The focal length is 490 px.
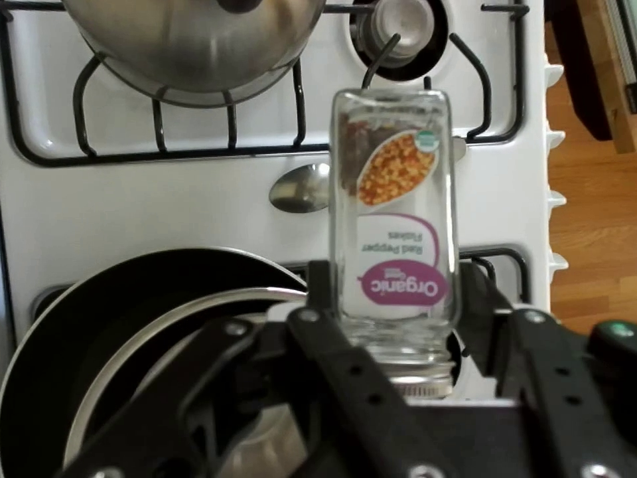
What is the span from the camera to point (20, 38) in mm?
368

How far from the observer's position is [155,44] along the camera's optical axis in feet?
0.978

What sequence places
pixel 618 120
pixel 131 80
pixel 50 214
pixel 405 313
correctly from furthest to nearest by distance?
1. pixel 618 120
2. pixel 50 214
3. pixel 131 80
4. pixel 405 313

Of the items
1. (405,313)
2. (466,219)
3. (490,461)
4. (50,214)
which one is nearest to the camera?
(490,461)

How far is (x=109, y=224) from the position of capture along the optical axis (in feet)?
1.280

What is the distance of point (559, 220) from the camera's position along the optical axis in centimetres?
145.5

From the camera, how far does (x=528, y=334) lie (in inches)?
4.68

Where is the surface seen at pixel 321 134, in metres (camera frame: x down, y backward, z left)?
(-0.092, -0.428, -0.002)

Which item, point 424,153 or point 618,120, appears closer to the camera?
point 424,153

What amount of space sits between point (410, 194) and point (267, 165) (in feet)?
0.905

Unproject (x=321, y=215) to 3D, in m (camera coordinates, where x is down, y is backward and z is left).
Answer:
(-0.021, -0.430, -0.002)

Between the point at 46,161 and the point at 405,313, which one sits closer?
the point at 405,313

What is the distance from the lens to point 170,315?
0.273 metres

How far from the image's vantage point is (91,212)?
38.7cm

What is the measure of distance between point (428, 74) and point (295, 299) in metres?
0.266

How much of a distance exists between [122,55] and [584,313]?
1547 millimetres

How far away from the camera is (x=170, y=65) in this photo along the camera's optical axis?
311 mm

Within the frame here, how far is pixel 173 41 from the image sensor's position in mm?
296

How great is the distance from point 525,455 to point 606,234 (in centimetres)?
163.4

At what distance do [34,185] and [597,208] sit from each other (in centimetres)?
152.6

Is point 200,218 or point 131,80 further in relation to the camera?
point 200,218

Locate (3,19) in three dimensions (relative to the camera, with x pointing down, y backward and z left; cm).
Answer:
(-16.7, -36.2, 24.0)

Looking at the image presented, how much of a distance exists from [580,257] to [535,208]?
115.4 cm
